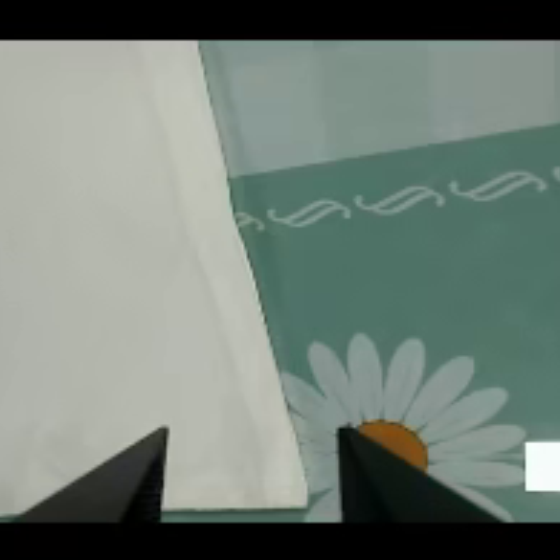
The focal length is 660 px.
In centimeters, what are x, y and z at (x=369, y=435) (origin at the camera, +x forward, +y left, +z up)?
(30.3, -4.1, -7.2)

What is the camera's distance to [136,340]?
309 mm

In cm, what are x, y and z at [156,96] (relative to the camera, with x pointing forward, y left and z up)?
(26.8, 5.0, 7.4)

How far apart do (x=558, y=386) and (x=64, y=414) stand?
0.770 feet

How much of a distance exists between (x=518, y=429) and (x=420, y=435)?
1.62 inches

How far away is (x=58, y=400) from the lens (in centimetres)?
33.0

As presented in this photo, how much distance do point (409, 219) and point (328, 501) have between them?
5.72 inches

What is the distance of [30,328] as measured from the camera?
1.045ft

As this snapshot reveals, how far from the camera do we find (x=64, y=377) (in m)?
0.324

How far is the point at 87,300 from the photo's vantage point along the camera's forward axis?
12.08 inches

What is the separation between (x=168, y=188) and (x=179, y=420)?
11.5cm

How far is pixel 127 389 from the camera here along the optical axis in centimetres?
31.9

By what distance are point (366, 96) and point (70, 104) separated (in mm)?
122

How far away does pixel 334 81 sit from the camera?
0.255 meters

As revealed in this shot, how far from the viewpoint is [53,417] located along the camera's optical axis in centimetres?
33.4

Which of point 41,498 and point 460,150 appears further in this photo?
point 41,498

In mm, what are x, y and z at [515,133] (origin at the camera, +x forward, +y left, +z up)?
(250, -86, 53)

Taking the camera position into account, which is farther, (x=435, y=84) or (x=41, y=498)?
(x=41, y=498)

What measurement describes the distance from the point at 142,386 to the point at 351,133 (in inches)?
6.10

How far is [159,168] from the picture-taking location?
0.279 meters
